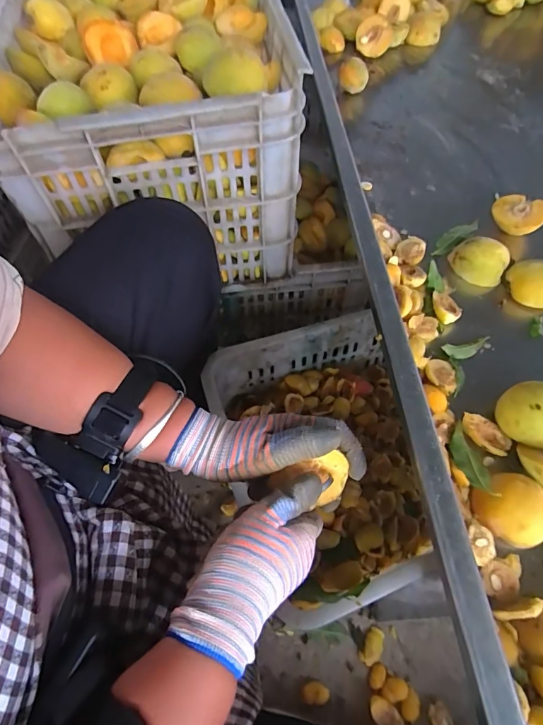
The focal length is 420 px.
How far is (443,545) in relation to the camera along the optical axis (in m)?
0.277

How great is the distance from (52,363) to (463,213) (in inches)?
20.52

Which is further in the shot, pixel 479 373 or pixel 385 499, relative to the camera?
pixel 385 499

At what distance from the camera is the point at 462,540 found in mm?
280

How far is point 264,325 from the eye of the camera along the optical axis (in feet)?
2.606

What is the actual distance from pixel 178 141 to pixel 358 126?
1.179 ft

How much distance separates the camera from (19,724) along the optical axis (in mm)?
234

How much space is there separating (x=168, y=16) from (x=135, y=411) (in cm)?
51.7

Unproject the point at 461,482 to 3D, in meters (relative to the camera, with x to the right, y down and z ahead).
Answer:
(0.160, 0.102, 0.343)

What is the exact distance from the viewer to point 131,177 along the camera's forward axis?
1.552 feet

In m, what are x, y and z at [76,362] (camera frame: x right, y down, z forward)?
(-0.155, 0.001, 0.338)

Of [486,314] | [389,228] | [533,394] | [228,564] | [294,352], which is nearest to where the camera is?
[228,564]

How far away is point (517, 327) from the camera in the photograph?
46.0 centimetres

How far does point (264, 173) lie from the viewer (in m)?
0.497

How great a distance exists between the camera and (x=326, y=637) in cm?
62.9

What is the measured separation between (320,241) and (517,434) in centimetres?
53.2

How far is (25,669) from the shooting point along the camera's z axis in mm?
241

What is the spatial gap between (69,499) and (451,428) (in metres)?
0.328

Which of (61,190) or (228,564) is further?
(61,190)

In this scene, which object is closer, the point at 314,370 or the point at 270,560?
the point at 270,560

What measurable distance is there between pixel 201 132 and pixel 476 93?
1.846 feet

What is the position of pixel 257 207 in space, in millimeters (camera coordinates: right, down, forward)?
(-17, -198, 545)

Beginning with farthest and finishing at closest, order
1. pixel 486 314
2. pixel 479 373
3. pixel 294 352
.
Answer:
pixel 294 352
pixel 486 314
pixel 479 373
